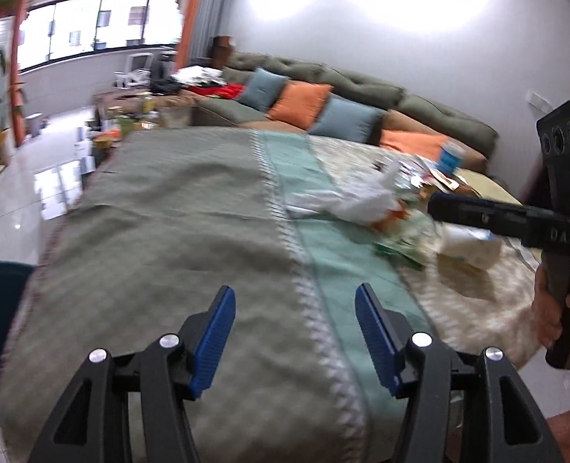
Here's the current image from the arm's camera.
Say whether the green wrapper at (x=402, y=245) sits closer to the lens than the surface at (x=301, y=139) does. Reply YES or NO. YES
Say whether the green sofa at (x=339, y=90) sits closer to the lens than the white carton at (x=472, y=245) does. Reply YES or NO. NO
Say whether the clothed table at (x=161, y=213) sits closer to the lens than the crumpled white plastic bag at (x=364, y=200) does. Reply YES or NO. YES
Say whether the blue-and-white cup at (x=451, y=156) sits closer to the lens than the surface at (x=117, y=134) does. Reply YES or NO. YES
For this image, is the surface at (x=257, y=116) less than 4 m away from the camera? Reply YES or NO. YES
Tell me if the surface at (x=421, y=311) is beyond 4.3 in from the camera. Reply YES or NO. YES
